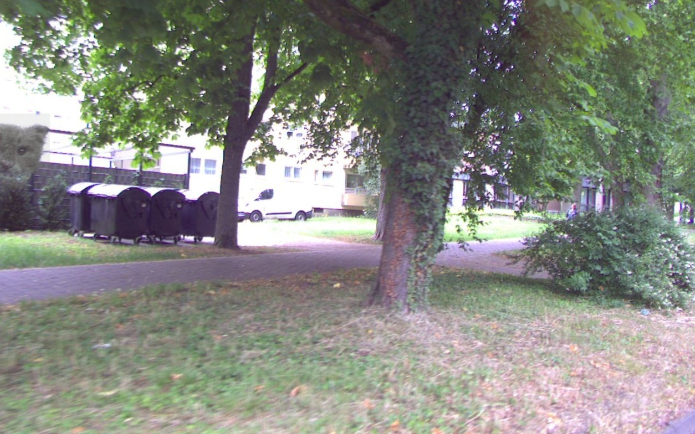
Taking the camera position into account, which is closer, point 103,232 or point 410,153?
point 410,153

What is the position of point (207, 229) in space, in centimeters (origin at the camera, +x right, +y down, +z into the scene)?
(-388, 33, 1493)

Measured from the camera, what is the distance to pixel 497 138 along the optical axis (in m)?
7.55

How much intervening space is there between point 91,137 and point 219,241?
370cm

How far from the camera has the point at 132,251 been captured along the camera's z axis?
11199 mm

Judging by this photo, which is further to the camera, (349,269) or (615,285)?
(349,269)

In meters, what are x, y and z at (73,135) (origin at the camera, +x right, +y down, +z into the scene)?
(-6.03, -1.72, 11.60)

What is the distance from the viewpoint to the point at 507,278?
10286mm

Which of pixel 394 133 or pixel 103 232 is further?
pixel 103 232

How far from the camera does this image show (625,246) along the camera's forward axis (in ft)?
29.8

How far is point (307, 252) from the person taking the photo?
13510mm

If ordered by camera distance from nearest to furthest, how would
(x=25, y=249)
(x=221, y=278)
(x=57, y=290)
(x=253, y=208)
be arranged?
1. (x=57, y=290)
2. (x=221, y=278)
3. (x=25, y=249)
4. (x=253, y=208)

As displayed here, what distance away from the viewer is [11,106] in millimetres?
50121

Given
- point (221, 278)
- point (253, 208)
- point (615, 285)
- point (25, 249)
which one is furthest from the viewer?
point (253, 208)

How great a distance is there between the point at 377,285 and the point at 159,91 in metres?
9.65

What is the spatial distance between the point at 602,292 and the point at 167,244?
9.98 m

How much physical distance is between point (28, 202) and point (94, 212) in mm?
3235

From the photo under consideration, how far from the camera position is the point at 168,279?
26.9ft

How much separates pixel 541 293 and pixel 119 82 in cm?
968

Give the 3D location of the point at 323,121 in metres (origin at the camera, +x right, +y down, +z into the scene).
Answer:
(-0.46, -1.71, 10.20)

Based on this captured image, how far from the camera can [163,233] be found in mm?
14036

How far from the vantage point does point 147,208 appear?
13587 millimetres

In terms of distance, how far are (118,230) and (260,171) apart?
71.1ft
